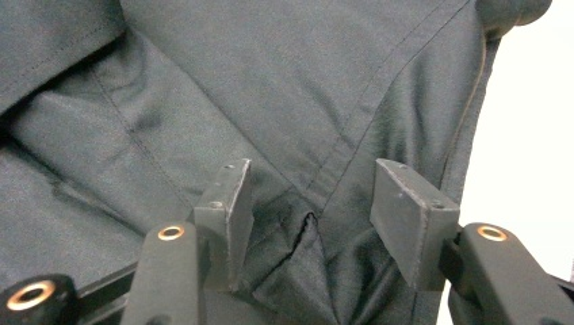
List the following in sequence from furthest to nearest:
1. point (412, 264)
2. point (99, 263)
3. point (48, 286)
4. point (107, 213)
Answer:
point (107, 213) → point (99, 263) → point (412, 264) → point (48, 286)

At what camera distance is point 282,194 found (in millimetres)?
154

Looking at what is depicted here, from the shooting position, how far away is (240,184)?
0.274 ft

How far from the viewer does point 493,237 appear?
65mm

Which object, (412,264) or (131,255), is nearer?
(412,264)

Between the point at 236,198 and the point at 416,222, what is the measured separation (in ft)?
0.153

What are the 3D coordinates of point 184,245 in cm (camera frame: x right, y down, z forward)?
(-2.2, 1.8, 6.3)

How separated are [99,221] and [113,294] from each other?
0.335 ft

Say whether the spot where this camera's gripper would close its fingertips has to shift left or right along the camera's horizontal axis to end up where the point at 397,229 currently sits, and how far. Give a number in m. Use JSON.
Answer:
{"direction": "right", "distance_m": 0.023}

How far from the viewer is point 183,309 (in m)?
0.048

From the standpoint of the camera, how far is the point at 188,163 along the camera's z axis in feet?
0.522

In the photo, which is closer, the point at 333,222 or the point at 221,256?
the point at 221,256

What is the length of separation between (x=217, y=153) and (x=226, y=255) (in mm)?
95

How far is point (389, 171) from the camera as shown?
0.091 m

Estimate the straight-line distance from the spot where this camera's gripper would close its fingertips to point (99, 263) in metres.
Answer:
0.101

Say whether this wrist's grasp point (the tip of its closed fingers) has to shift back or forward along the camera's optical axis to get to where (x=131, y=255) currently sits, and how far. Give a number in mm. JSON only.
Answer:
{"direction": "forward", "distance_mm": 23}

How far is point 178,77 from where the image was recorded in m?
0.178

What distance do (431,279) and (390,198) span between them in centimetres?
2.4

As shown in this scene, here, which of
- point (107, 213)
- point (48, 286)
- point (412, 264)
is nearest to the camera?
point (48, 286)

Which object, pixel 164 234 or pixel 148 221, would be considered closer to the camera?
pixel 164 234

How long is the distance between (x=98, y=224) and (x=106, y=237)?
10 millimetres

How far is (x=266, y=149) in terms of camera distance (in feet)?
0.576

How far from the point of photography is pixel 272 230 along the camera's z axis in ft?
0.463

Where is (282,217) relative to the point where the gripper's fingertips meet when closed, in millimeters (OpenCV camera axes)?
(-11, 21, 34)

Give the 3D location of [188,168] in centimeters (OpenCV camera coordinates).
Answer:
(-5.2, 0.3, 15.7)

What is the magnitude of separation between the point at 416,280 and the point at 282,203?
8.4 centimetres

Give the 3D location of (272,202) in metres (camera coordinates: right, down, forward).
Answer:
(-0.007, 0.020, 0.149)
